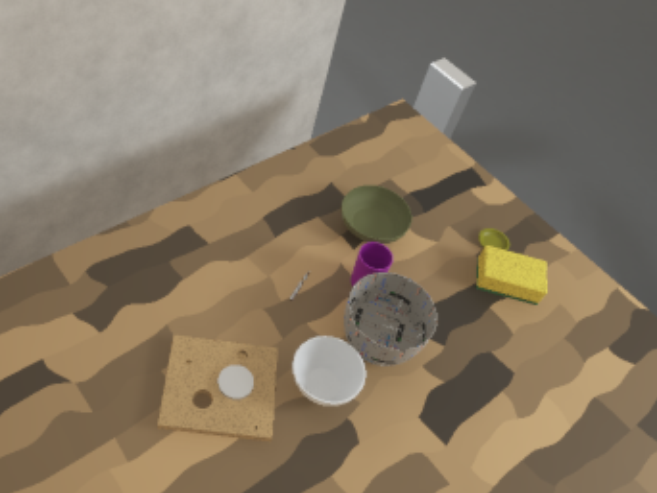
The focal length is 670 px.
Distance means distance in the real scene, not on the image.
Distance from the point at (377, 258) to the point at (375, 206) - 140mm
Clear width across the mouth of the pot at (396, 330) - 123mm
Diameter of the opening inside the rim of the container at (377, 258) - 47mm
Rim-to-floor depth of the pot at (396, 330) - 62mm
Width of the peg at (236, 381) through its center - 47mm
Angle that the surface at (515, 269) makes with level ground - 0 deg
